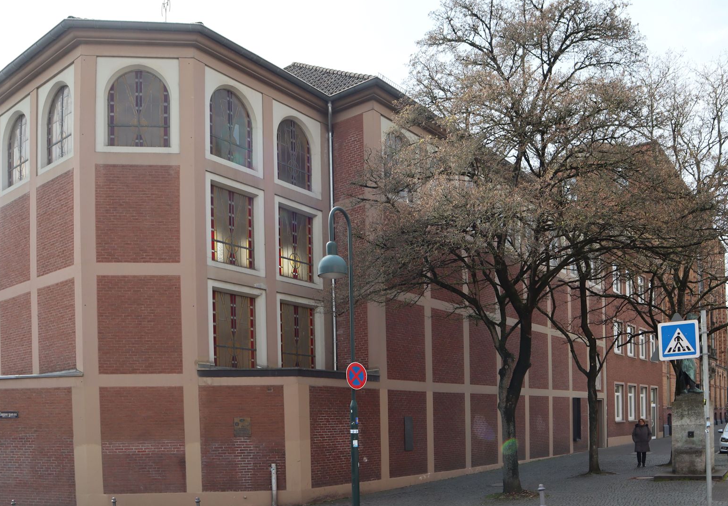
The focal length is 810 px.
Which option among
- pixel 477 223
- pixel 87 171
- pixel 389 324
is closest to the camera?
pixel 477 223

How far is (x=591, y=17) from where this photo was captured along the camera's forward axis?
61.0 feet

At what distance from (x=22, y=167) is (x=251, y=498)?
11.5 meters

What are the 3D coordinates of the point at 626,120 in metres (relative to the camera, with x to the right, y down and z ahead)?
(5.62, -2.83, 17.36)

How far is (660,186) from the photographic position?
17.3 m

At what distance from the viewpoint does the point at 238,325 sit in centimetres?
2130

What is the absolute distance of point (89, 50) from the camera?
20146mm

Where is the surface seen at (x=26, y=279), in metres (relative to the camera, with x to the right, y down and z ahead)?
(-9.09, 0.73, 21.74)

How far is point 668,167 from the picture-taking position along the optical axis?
61.3ft

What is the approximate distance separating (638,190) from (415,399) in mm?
10761

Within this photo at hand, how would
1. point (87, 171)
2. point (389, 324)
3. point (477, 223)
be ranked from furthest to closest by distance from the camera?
point (389, 324) → point (87, 171) → point (477, 223)

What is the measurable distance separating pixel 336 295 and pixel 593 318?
22617 mm

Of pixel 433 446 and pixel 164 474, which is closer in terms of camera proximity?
pixel 164 474

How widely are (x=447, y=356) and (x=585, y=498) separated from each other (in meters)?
9.45

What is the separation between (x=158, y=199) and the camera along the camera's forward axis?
65.3ft

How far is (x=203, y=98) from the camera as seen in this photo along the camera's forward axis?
67.7ft

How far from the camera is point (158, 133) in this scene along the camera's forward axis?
20455mm

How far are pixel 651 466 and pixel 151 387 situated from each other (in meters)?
16.5

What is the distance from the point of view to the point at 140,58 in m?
20.3

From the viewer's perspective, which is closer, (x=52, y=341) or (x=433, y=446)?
(x=52, y=341)

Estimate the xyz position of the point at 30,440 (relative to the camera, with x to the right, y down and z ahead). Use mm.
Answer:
(-7903, 4453, 19197)

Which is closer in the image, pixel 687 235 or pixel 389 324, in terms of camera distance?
pixel 687 235

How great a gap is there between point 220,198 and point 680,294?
13.1 metres
